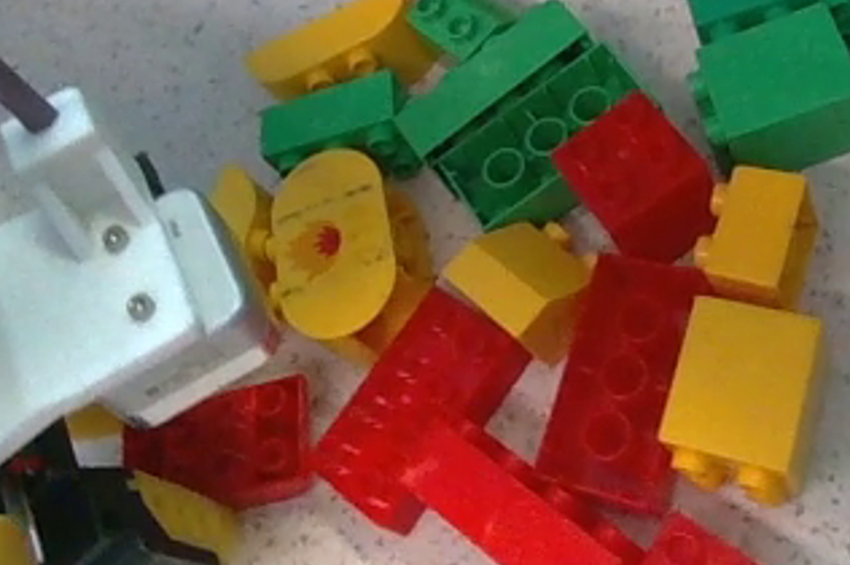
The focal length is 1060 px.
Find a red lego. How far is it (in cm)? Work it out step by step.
Location: (638, 176)
Endpoints: (597, 218), (691, 146)
Apparent size = √((691 − 597)² + (218 − 146)²) = 118 px
Real size ≈ 3.1 cm
Depth = focal length × real size / apparent size = 1060 × 3.1 / 118 = 27.8 cm
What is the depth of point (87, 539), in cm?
24.9
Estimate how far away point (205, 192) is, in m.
0.39
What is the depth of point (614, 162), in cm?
28.6
